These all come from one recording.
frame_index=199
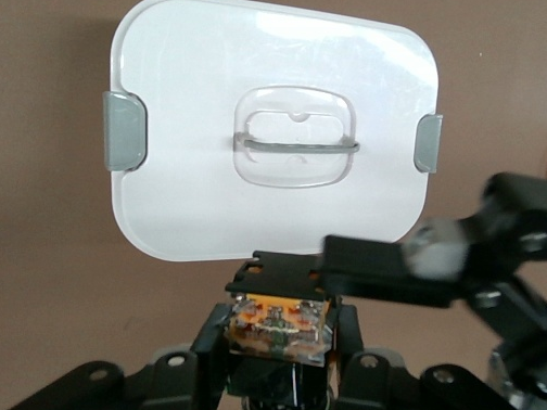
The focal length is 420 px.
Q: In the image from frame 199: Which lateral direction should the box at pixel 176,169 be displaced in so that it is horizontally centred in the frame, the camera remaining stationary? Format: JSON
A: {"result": "right"}
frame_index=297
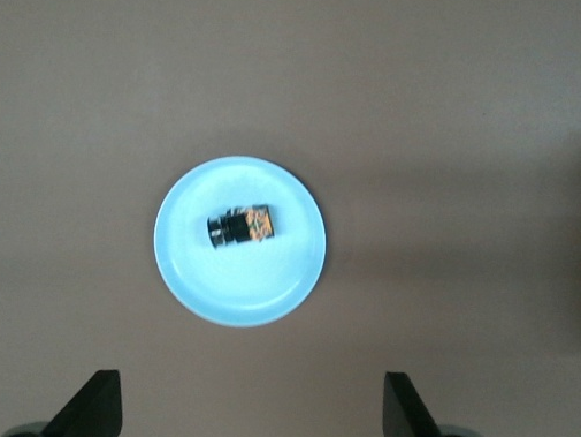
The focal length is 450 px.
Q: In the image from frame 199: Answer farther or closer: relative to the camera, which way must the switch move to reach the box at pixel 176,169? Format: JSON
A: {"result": "farther"}
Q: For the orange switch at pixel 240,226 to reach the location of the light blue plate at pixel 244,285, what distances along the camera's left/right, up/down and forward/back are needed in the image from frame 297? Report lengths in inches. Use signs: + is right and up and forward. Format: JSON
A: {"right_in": 0, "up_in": -3, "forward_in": 2}
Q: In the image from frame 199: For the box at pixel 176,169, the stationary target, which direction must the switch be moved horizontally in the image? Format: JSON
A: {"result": "left"}
